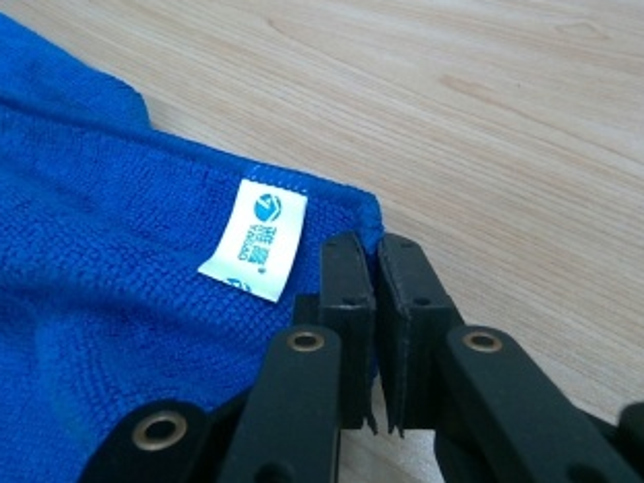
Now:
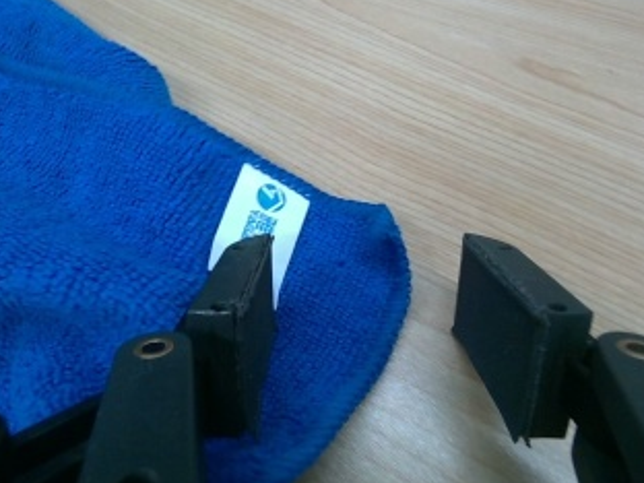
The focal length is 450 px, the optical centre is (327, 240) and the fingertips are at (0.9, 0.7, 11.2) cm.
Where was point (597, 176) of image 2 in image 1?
[497, 173]
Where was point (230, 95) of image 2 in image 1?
[191, 112]
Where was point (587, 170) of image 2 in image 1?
[489, 168]
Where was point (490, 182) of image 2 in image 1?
[406, 180]
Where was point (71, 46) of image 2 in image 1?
[69, 76]
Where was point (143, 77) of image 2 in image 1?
[130, 101]
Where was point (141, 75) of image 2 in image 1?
[128, 99]
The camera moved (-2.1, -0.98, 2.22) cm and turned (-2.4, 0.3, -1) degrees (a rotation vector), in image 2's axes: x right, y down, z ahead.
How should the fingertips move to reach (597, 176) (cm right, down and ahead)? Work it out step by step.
Match in image 1: (497, 173)
Lens distortion: small
Without the rotation = (497, 173) rotated by (2.4, -0.3, 1) degrees = (497, 157)
Disparity in x = 497 - 597 = -100 px
Pixels from centre = 497 - 327 = 170 px
Depth = (focal length · move right - pixels from centre · move ahead) / disparity = (450 · (-2.1) - 170 · 2.22) / (-100) = (-945 - 377.4) / (-100) = -1322.4 / (-100) = 13.2 cm
Right of the camera = (x - centre x) · depth / focal length = (597 - 327) · 13.2 / 450 = 7.9 cm
Down from the camera = (y - centre y) · depth / focal length = (176 - 240) · 13.2 / 450 = -1.9 cm
Offset = (right, down, depth) - fingertips = (7.9, -1.9, 13.2) - (0.9, 0.7, 11.2) = (7.0, -2.6, 2.0) cm
Is that point where the fingertips would close? no
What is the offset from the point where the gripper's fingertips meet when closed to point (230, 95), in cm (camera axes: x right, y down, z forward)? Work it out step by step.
Match in image 1: (191, 112)
Lens distortion: small
Without the rotation = (191, 112) rotated by (2.4, -0.3, 1) degrees = (189, 89)
Disparity in x = 189 - 230 = -41 px
Pixels from centre = 189 - 327 = -138 px
Depth = (focal length · move right - pixels from centre · move ahead) / disparity = (450 · (-2.1) - (-138) · 2.22) / (-41) = (-945 - (-306.36)) / (-41) = -638.64 / (-41) = 15.6 cm
Right of the camera = (x - centre x) · depth / focal length = (230 - 327) · 15.6 / 450 = -3.4 cm
Down from the camera = (y - centre y) · depth / focal length = (95 - 240) · 15.6 / 450 = -5.0 cm
Offset = (right, down, depth) - fingertips = (-3.4, -5.0, 15.6) - (0.9, 0.7, 11.2) = (-4.3, -5.7, 4.4) cm
Is that point where the fingertips would close? no
